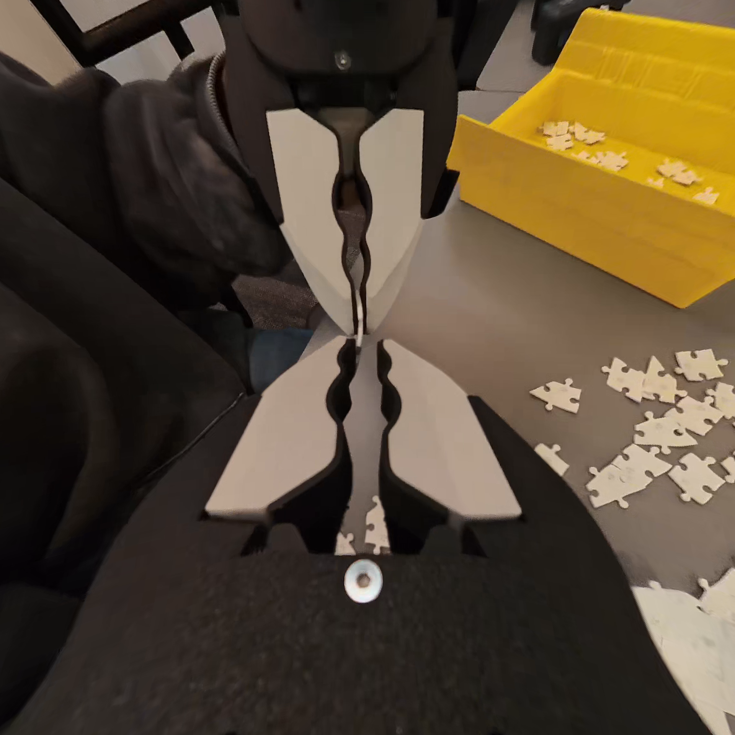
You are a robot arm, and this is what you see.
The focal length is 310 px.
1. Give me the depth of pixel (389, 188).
about 12.8 cm
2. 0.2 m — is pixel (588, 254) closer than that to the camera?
no
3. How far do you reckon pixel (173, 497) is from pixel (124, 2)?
about 60.7 cm
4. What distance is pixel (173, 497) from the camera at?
about 6.5 cm
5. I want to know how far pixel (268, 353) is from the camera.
about 42.9 cm
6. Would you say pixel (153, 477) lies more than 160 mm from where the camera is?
yes
